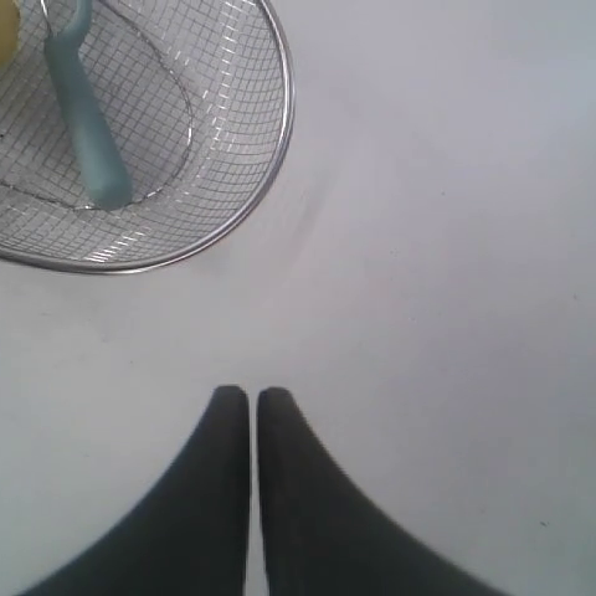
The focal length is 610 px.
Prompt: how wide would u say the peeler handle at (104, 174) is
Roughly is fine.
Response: 20 mm

